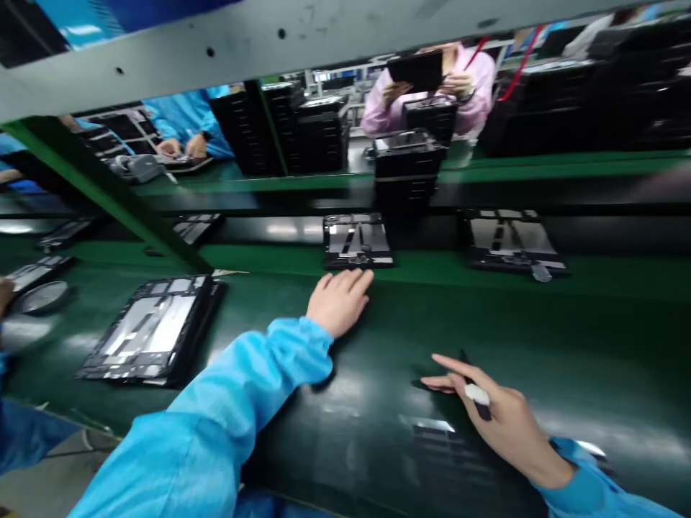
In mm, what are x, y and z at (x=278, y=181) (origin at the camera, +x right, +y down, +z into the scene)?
(-307, -471, 1010)

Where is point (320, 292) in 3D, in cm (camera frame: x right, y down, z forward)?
(-4.2, 7.1, 36.8)

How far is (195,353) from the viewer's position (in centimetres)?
35.9

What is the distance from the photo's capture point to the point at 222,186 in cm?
116.7

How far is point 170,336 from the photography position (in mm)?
337

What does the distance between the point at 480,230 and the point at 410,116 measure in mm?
646

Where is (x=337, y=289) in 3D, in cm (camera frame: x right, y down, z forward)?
(-1.5, 6.3, 36.7)

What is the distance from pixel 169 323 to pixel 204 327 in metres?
0.06

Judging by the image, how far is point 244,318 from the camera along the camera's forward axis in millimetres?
431

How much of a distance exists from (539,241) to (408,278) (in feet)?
0.99

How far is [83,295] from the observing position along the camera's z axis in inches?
18.99

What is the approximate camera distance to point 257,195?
48.79 inches

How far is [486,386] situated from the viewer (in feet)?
0.89

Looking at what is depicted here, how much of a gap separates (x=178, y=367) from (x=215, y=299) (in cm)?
16.6

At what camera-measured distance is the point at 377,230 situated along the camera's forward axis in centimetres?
59.8

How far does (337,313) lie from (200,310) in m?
0.27

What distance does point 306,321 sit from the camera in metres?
0.33

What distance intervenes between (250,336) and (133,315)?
0.898ft
